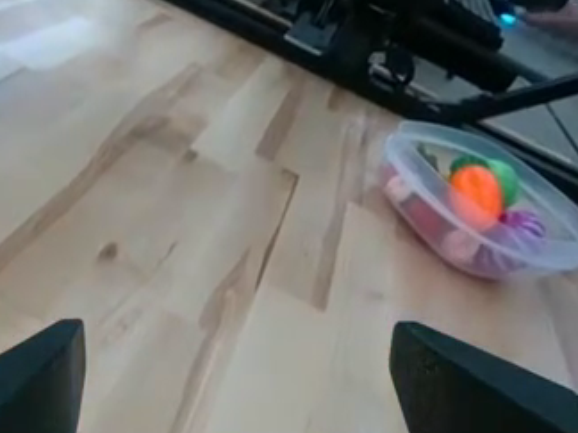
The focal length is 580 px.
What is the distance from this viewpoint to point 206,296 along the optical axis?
32.1 centimetres

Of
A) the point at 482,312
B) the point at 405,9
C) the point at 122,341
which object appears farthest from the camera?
the point at 405,9

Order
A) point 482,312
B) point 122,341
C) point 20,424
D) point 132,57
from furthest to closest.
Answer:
point 132,57 > point 482,312 > point 122,341 > point 20,424

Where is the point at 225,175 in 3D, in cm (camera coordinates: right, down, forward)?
(-4.9, -3.1, 43.9)

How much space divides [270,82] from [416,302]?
0.326m

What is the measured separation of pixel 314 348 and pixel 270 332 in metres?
0.027

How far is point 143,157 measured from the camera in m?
0.406

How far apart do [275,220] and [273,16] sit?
17.80 inches

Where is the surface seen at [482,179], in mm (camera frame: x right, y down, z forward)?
(152, -29, 500)

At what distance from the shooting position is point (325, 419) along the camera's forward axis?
0.959 ft

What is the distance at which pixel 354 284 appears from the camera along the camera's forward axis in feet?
1.312

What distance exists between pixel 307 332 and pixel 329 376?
0.103 ft

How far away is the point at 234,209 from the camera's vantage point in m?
0.406

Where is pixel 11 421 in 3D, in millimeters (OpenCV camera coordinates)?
(-35, 26, 67)

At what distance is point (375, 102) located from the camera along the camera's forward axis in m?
0.747

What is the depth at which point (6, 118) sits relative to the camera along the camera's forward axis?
1.199 feet

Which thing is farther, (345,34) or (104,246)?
(345,34)

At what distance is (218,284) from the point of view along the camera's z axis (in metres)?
0.335

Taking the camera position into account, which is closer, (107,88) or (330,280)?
(330,280)

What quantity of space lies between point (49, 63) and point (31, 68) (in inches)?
0.87

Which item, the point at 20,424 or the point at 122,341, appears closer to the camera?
the point at 20,424

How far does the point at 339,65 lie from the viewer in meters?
0.738

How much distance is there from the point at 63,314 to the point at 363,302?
200 millimetres
